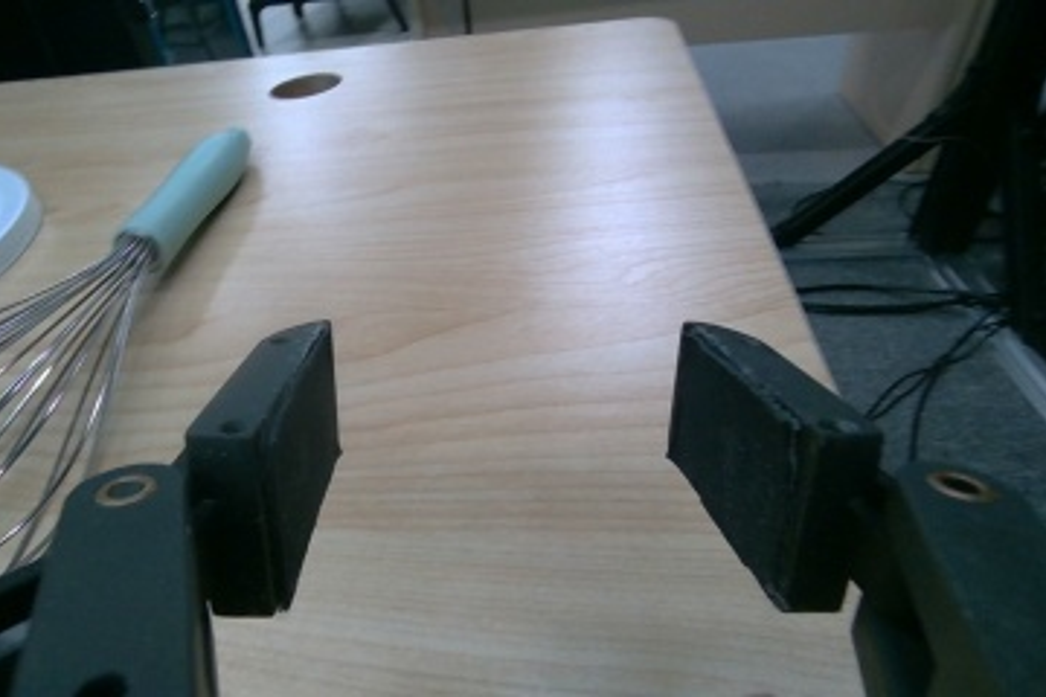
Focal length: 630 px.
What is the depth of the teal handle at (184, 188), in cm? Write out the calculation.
True size ≈ 2.3 cm
Edge pixels: (169, 175), (211, 210)
Apparent size = √((211 - 169)² + (210 - 175)²) = 55 px
Depth = focal length · true size / apparent size = 630 · 2.3 / 55 = 26.3 cm
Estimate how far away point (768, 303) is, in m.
0.196
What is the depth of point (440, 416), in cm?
17.6
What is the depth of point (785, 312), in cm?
19.1
